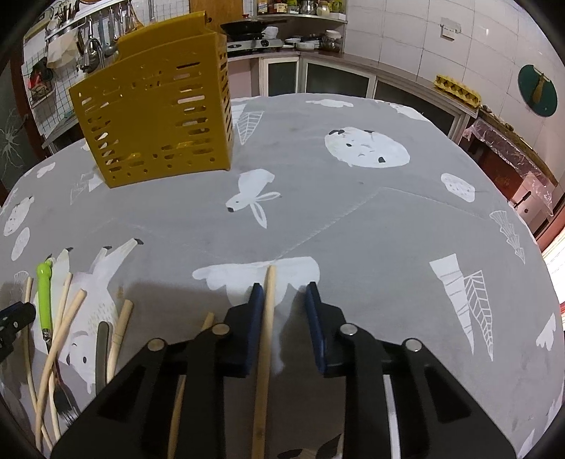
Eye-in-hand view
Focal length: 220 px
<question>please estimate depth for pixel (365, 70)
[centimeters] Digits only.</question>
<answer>85.5</answer>
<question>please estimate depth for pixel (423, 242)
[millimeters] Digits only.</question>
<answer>149</answer>
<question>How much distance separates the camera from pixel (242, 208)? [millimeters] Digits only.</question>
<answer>165</answer>
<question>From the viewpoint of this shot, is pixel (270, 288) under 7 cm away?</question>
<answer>No.</answer>
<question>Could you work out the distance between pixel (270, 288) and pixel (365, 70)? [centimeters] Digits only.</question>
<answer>123.0</answer>
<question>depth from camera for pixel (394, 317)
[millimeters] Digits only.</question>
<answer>114</answer>
